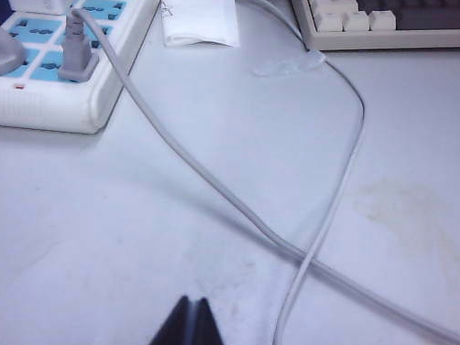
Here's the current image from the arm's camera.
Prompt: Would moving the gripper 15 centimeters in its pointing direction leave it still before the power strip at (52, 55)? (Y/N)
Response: Y.

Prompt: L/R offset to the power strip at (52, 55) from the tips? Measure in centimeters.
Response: left by 12.1

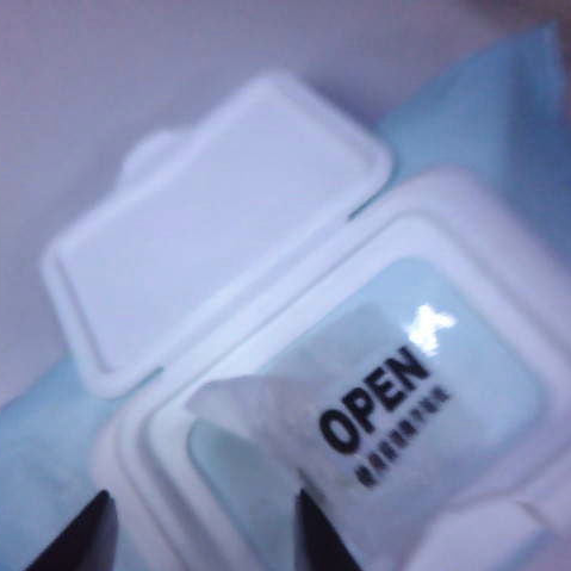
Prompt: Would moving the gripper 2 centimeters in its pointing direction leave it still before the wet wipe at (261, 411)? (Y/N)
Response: Y.

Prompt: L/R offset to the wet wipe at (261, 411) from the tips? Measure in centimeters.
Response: right by 1.0

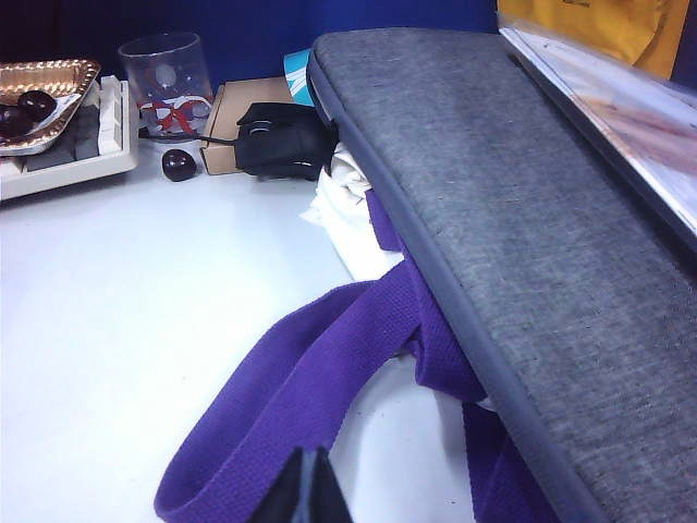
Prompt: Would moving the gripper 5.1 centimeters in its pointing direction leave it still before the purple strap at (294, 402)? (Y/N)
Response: Y.

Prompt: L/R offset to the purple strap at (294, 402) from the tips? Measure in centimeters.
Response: left by 1.8

